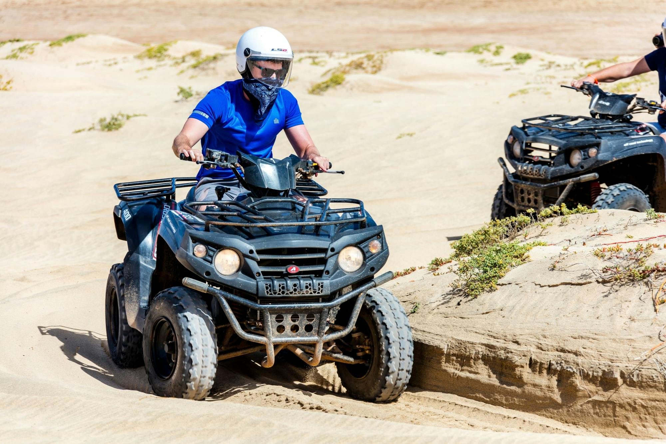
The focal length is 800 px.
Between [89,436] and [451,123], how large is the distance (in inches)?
521

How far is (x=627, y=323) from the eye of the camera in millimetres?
4852

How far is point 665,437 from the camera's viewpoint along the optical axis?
437cm

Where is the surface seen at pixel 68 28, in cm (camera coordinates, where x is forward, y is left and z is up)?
(4947, 1636, 1200)

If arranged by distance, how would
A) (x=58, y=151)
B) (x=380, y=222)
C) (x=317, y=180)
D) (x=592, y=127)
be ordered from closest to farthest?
(x=592, y=127) < (x=380, y=222) < (x=317, y=180) < (x=58, y=151)

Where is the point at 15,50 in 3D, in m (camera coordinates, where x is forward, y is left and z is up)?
(39.22, 15.57, 8.42)

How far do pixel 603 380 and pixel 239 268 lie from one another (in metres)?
2.19

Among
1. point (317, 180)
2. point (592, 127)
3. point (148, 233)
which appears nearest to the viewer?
point (148, 233)

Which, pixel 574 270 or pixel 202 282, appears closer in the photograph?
pixel 202 282

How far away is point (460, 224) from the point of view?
10383 millimetres

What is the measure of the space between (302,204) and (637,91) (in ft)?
42.7

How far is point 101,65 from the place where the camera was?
35.2m

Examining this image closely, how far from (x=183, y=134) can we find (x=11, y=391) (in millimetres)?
1921

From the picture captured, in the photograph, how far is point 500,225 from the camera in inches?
301

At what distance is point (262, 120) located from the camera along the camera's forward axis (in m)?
5.71

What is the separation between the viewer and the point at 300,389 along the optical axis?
208 inches

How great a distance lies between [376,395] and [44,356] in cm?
251

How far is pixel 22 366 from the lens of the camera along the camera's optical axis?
18.1 ft

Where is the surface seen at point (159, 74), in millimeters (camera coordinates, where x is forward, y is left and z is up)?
(30891, 6700, 5689)

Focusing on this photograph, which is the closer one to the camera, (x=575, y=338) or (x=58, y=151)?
(x=575, y=338)

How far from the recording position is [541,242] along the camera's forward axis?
6691 millimetres

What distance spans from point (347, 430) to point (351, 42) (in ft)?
126

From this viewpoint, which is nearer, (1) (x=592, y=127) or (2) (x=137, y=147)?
(1) (x=592, y=127)
